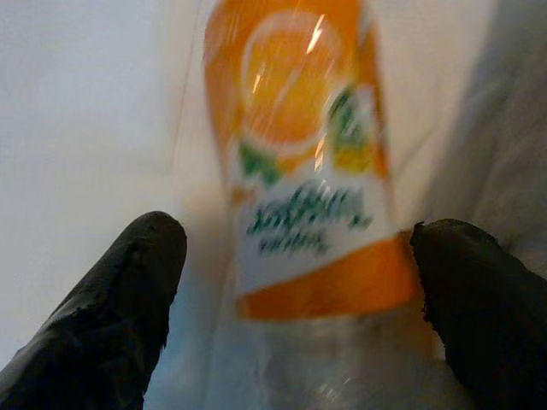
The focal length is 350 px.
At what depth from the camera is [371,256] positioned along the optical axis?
3.42 inches

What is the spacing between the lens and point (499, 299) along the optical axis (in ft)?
0.214

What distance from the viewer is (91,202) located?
12.7 cm

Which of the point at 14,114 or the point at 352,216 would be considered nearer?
the point at 352,216

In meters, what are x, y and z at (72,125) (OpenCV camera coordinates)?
(-0.076, -0.029, 0.132)

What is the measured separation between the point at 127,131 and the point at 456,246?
0.118 m

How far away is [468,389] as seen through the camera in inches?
2.94

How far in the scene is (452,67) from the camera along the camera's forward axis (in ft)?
0.466

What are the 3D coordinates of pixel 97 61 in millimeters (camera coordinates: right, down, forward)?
(-69, -56, 139)

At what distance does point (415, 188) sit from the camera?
4.87 inches

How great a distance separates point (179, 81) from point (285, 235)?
3.49 inches

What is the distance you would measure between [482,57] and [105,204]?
0.510ft

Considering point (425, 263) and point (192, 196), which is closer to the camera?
point (425, 263)

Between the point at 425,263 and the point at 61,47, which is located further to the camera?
the point at 61,47

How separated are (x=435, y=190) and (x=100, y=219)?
11.9 centimetres

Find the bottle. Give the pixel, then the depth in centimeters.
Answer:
(308, 171), 8.5 centimeters

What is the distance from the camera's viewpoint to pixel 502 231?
0.326ft

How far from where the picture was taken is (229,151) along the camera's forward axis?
3.71 inches
